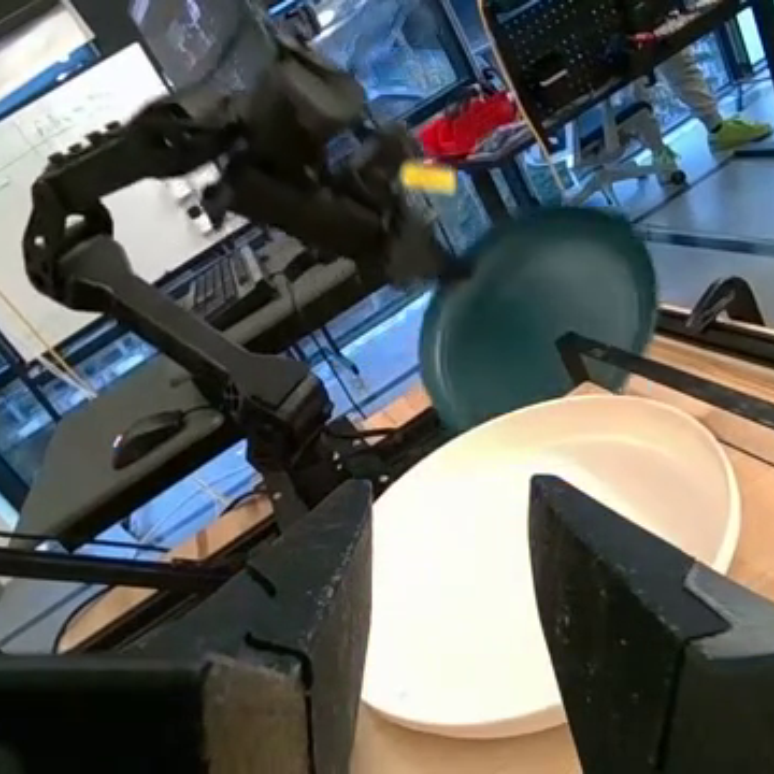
i need to know: does the white plate near (461, 674) go farther from the camera or closer to the camera when it's moved to the blue plate near (560, 280)?
farther

gripper close to the white plate near (461, 674): should it move right or left to line up?
right

Down or up in the picture: which way must the blue plate near (560, 280) go to end up at the white plate near (461, 674)?
down

Determine whether the blue plate near (560, 280) must move left or right to become horizontally centred in the image.
left

